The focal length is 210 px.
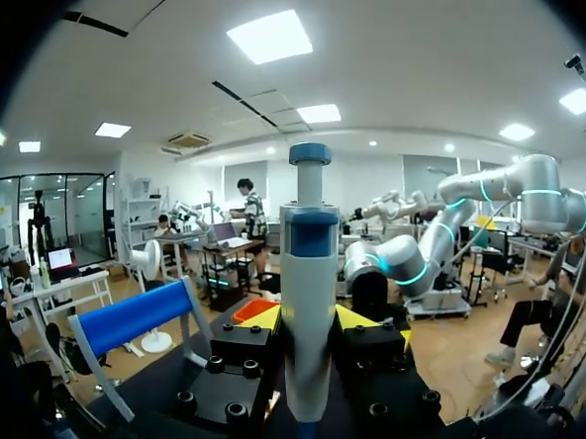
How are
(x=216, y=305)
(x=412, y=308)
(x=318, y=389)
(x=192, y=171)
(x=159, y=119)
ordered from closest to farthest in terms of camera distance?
(x=318, y=389)
(x=412, y=308)
(x=216, y=305)
(x=159, y=119)
(x=192, y=171)

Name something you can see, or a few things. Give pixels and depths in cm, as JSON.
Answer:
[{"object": "pipette", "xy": [308, 307], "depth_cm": 8.1}]

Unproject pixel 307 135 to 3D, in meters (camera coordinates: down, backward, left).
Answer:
(-1.622, -3.844, -0.261)

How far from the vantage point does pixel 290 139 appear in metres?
4.019

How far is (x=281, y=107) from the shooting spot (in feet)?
9.199

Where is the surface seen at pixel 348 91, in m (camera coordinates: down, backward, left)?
(-1.664, -2.278, -0.689)

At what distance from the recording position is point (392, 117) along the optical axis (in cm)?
291.0

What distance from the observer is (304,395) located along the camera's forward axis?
0.077m

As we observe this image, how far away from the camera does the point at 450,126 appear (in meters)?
2.705

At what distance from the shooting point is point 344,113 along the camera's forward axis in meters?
2.977

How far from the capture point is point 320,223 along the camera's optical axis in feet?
0.259

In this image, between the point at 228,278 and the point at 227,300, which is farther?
the point at 228,278

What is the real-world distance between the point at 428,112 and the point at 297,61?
85.43 inches

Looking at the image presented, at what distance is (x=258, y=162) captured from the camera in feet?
19.292

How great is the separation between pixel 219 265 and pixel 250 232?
0.714 metres

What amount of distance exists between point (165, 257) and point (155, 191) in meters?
1.844

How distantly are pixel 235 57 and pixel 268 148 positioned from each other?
10.031ft

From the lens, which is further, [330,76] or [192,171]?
[192,171]
